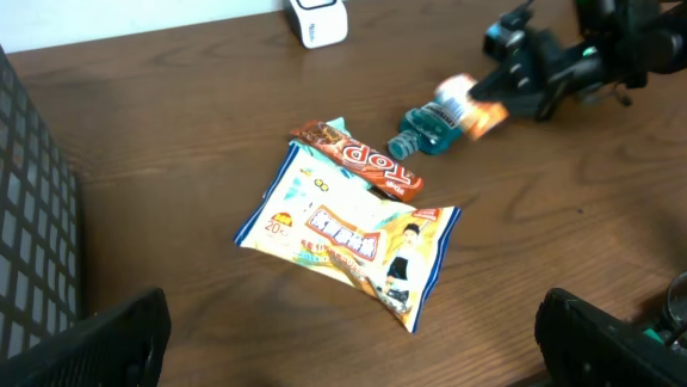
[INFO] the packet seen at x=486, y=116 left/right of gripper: Right
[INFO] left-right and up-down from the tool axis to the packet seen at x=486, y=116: 15.4 centimeters right; 6.4 centimeters down
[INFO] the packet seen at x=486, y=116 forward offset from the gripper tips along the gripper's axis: 35.3 centimeters
